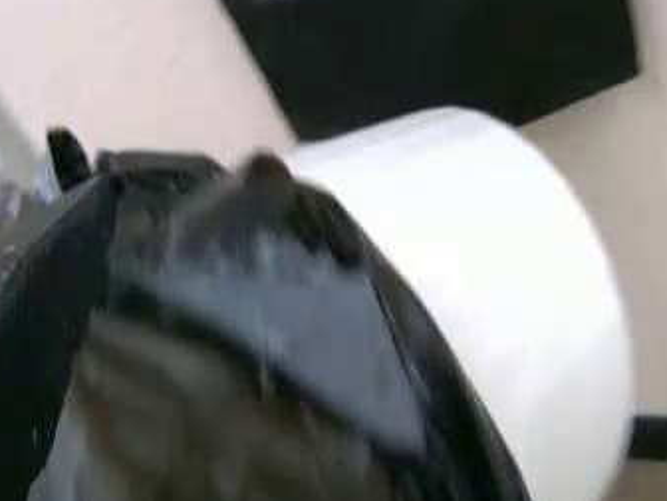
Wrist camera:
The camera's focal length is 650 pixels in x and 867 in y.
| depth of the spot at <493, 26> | 43.6 cm |
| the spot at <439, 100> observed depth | 49.1 cm |
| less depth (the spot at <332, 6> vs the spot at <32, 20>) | The spot at <332, 6> |
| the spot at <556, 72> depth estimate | 44.1 cm |
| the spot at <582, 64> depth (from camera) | 43.3 cm |
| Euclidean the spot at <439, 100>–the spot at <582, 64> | 10.6 cm |
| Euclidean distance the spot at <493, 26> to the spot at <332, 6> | 12.2 cm |
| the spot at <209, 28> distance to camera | 58.1 cm |
